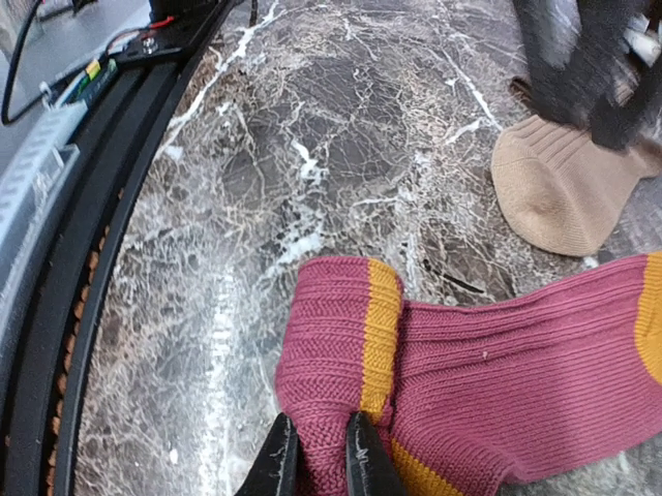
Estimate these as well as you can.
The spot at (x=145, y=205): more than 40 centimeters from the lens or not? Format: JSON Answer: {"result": false}
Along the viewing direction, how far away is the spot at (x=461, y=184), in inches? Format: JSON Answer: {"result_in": 6.1}
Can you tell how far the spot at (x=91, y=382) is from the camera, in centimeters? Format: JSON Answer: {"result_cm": 11.0}
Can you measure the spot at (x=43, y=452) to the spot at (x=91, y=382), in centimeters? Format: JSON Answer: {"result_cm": 4.1}
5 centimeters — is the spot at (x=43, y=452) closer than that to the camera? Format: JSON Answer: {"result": false}
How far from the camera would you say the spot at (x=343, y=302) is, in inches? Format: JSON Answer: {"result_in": 3.8}
